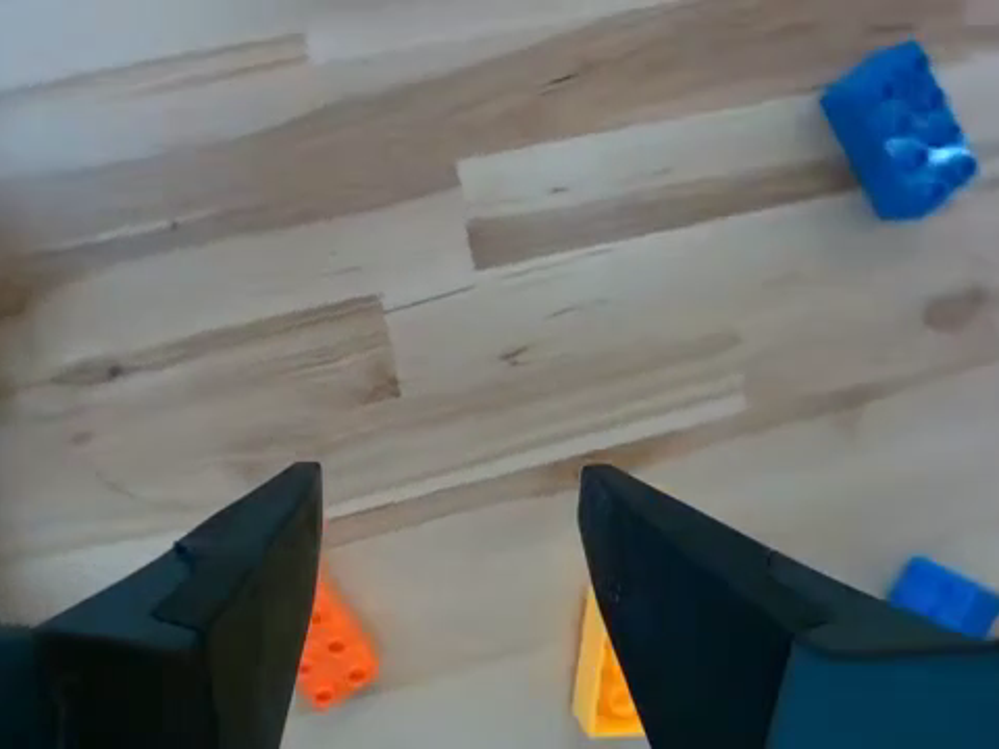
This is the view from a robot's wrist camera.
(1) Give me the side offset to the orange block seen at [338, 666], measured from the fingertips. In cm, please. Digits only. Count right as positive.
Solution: -3.6
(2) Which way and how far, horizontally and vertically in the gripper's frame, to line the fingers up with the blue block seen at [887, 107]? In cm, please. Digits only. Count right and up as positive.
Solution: 18.0, 6.7
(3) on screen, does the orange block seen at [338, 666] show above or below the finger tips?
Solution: below
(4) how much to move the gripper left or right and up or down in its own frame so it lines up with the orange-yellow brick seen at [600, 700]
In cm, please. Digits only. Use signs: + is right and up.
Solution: 7.8, -17.9
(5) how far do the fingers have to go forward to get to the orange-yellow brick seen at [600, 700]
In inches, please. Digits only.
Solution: 5.3
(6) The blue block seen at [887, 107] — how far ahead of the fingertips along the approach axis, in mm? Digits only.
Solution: 186
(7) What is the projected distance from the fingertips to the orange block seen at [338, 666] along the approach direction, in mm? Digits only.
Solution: 124
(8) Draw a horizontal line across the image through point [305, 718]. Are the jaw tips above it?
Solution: yes
